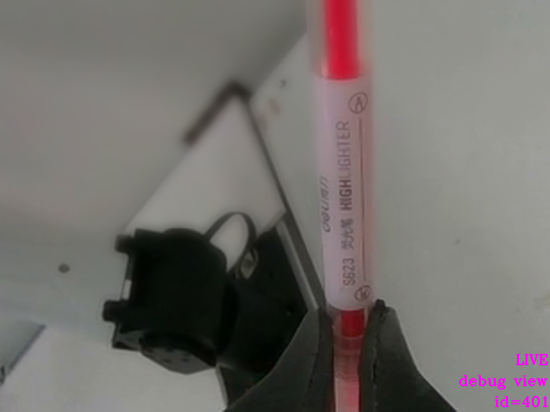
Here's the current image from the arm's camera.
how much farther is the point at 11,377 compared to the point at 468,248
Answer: 52 cm
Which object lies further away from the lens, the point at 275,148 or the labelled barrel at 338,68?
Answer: The point at 275,148
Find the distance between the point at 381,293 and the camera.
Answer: 50 cm
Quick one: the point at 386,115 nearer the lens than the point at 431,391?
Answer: No
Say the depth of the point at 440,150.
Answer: 50 cm
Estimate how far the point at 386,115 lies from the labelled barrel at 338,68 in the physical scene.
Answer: 46 cm
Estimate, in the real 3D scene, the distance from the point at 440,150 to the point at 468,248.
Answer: 9 cm
